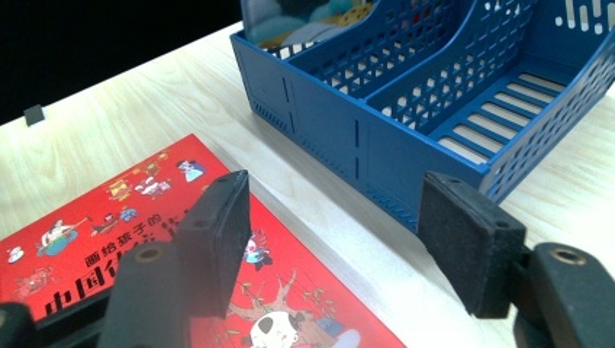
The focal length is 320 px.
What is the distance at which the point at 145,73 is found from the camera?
464 mm

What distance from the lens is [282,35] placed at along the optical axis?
1.022ft

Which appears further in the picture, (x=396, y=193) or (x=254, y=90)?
(x=254, y=90)

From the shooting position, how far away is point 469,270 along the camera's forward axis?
76 mm

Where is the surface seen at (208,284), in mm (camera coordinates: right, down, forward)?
(-23, 25, 72)

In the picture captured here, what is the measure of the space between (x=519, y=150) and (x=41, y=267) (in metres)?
0.321

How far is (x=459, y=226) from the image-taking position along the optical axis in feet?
0.259

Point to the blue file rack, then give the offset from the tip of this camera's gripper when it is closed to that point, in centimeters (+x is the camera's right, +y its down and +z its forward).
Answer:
(406, 109), offset (7.0, -5.7, 13.7)

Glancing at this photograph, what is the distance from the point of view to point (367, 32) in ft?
0.985

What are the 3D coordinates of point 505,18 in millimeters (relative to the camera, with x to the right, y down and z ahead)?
(175, -137, 276)

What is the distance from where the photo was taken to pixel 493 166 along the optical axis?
0.161 meters

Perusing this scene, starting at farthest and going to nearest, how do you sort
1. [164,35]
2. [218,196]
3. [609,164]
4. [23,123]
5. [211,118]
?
[164,35]
[23,123]
[211,118]
[609,164]
[218,196]

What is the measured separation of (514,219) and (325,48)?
0.245m

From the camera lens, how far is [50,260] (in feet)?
0.723

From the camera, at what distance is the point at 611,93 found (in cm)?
30.7

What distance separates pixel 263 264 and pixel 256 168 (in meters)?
0.117

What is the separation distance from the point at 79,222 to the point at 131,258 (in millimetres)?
226

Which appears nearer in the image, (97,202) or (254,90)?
(97,202)
